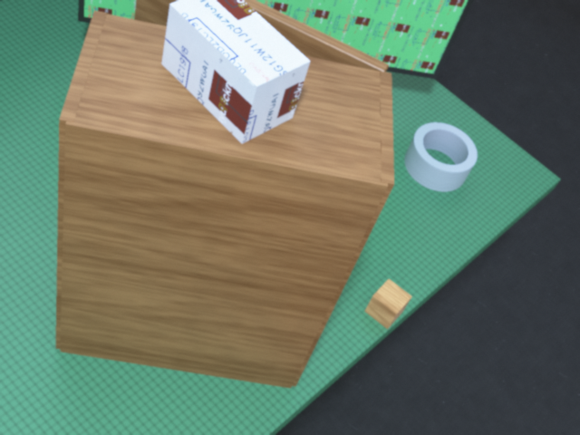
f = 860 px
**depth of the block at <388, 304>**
roughly 116 cm

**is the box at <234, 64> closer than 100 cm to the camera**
yes

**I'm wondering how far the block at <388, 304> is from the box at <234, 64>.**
roughly 53 cm

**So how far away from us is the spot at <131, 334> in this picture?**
roughly 102 cm

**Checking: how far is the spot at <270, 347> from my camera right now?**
roughly 102 cm

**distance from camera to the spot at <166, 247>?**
roughly 88 cm

